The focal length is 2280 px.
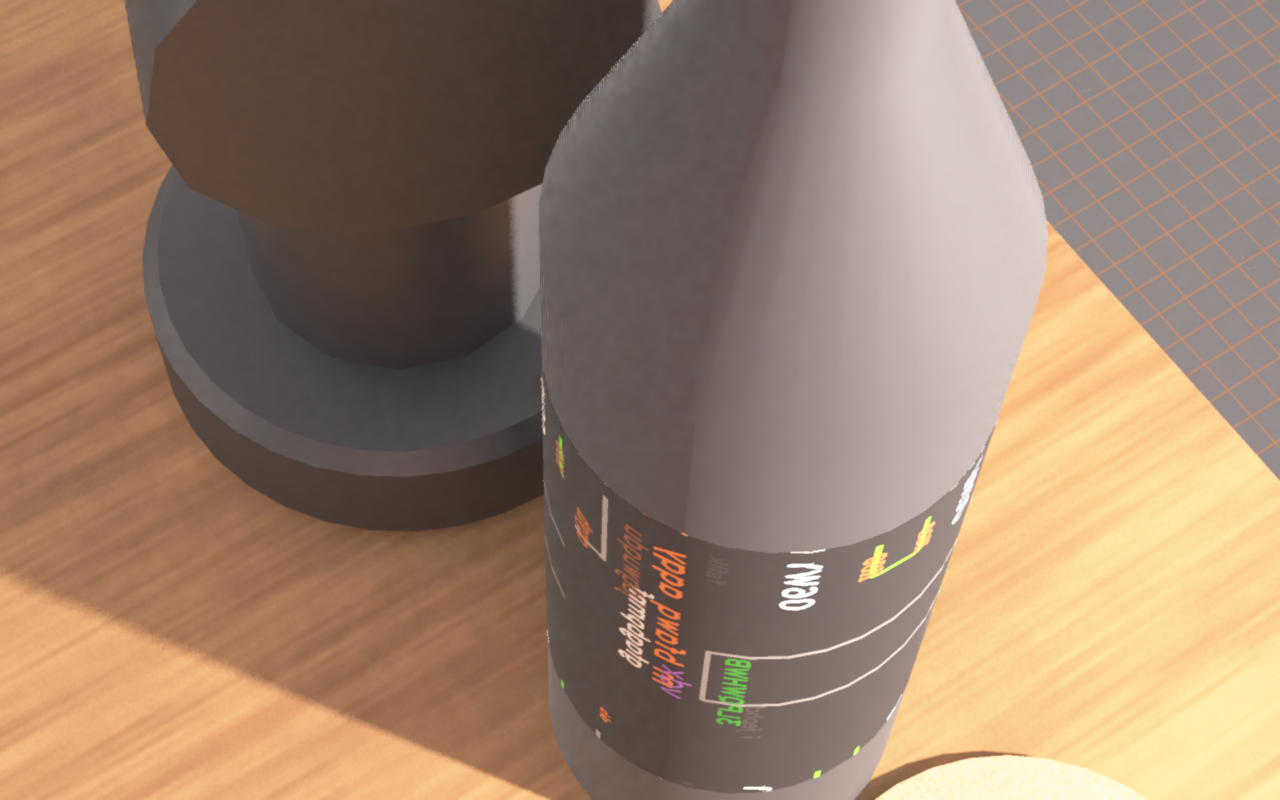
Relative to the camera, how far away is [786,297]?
30.7cm

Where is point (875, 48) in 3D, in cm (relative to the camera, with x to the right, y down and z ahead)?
(2.9, -4.3, 28.1)

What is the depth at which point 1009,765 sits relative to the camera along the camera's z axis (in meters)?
0.492

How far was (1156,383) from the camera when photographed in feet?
1.784

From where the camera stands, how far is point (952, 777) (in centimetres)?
49.0

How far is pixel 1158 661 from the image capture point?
50.9 centimetres

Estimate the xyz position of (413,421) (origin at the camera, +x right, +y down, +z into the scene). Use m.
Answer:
(-0.049, 0.005, 0.494)

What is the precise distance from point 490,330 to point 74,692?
0.394ft

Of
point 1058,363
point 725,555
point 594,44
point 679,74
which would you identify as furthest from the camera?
point 1058,363

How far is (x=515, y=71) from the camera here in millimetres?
393

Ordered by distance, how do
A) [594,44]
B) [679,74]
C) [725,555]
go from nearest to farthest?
1. [679,74]
2. [725,555]
3. [594,44]

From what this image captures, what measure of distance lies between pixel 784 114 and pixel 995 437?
25.7cm

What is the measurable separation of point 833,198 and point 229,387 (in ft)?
0.758

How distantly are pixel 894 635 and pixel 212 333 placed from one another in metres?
0.180

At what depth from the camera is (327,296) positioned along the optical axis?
478 mm

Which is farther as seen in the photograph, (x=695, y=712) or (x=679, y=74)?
(x=695, y=712)

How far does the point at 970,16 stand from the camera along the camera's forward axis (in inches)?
68.21

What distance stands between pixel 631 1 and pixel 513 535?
0.555ft

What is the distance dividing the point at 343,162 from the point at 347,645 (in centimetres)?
14.0

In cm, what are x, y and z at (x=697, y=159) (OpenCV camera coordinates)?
(0.8, -3.2, 30.1)

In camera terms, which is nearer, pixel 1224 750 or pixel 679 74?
pixel 679 74

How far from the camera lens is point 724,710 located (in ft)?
1.351

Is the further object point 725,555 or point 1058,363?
point 1058,363
